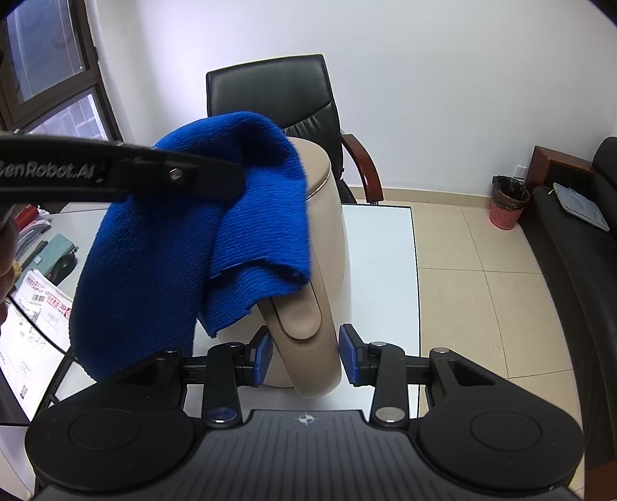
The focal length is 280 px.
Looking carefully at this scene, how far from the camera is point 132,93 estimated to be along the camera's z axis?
1.305 meters

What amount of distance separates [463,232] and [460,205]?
27.7 centimetres

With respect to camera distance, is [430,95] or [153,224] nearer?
[153,224]

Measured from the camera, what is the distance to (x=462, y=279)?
1277 millimetres

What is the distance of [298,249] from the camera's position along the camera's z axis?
0.414 ft

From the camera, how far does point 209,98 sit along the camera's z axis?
927mm

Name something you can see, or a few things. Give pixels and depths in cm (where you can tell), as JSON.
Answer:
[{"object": "black office chair", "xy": [277, 92], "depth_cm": 95.1}, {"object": "white table", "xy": [381, 246], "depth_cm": 43.6}, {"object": "cloth", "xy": [193, 246]}, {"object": "beige kettle-like container", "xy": [328, 239]}]

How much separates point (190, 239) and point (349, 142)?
3.069ft

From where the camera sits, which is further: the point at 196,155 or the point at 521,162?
the point at 521,162

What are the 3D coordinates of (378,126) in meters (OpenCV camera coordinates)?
(0.412, -0.783, 1.462)

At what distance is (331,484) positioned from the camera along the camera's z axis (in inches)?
1.56

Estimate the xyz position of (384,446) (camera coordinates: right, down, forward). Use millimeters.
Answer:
(16, 37, 48)

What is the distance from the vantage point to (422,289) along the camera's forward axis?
4.172 feet

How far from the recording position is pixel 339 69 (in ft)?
4.098

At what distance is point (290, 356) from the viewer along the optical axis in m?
0.129

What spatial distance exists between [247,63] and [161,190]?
113.6 cm

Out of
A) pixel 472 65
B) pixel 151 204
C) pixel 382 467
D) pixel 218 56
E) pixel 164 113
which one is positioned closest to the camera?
pixel 382 467

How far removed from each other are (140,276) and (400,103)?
161.4cm
